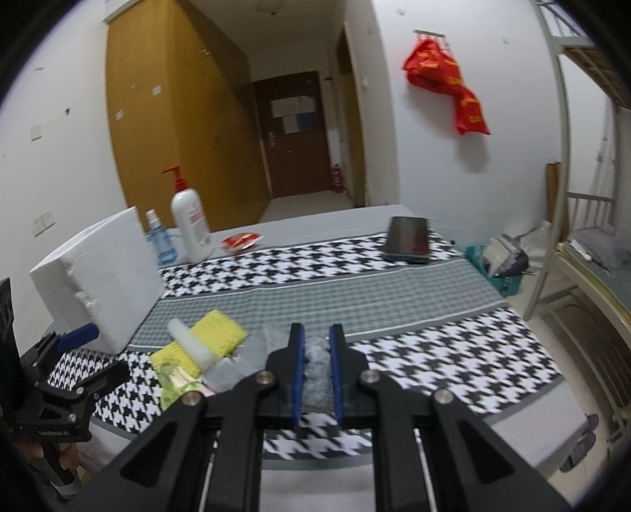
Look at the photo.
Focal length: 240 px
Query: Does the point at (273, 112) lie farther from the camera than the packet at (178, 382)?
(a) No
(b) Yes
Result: b
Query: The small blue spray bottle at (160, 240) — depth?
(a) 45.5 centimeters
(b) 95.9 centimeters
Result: a
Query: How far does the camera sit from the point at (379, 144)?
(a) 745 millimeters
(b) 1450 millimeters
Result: b
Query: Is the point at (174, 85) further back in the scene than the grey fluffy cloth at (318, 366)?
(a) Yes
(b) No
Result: a
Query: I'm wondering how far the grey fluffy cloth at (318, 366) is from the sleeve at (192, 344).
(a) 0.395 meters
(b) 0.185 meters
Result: b
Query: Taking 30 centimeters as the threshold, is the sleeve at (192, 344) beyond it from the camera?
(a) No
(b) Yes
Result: a
